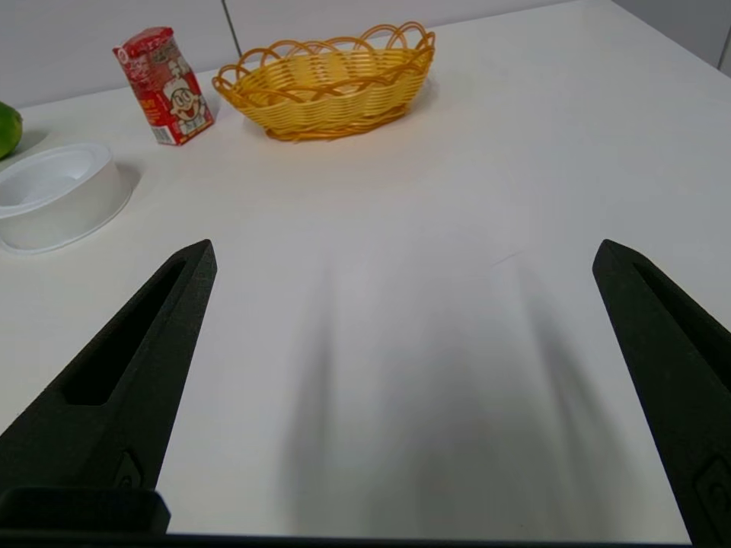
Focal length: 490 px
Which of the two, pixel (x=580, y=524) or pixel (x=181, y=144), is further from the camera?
Pixel (x=181, y=144)
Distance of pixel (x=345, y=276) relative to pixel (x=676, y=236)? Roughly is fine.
0.18 metres
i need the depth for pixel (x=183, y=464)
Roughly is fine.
0.20 metres
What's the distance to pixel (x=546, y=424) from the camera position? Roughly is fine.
0.20 metres
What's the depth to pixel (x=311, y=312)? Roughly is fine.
0.26 metres
